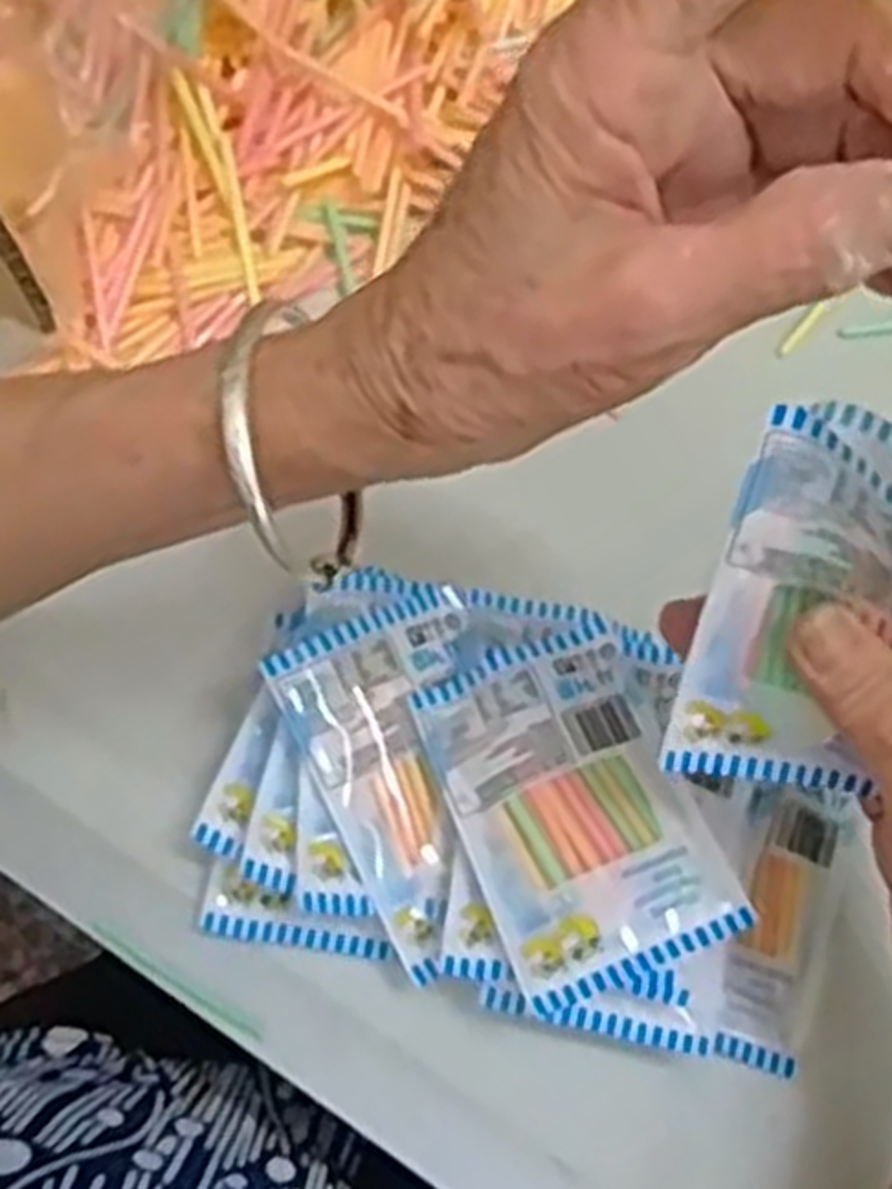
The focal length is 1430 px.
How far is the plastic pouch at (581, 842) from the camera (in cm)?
40.5
